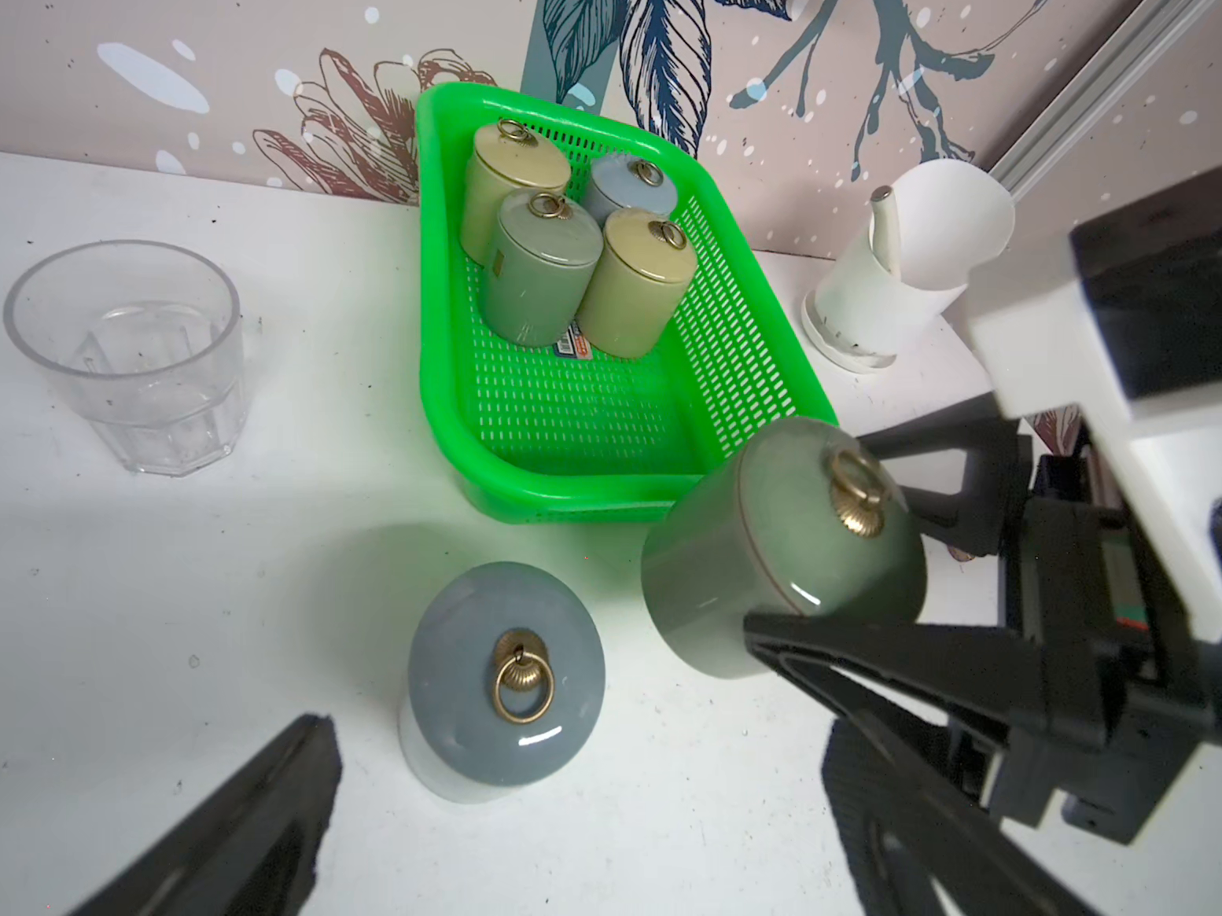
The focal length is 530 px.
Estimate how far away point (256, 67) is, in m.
0.413
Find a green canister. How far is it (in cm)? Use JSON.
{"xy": [780, 545], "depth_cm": 17.2}
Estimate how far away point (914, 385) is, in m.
0.605
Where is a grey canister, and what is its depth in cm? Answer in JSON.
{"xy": [505, 675], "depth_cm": 19.6}
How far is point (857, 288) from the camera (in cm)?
52.4
